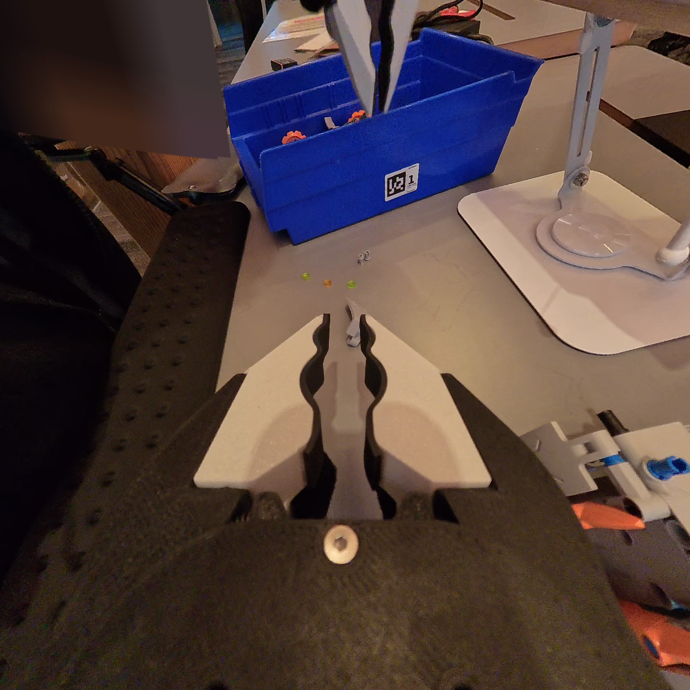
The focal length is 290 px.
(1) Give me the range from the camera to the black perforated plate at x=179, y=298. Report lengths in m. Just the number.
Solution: 0.276
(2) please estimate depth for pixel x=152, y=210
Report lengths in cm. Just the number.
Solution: 61.0
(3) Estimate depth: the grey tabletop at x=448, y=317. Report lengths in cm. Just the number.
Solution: 25.0
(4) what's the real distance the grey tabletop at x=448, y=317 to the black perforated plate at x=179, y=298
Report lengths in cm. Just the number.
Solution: 24.9
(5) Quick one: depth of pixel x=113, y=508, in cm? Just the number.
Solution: 17.8
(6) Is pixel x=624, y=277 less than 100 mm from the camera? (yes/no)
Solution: no
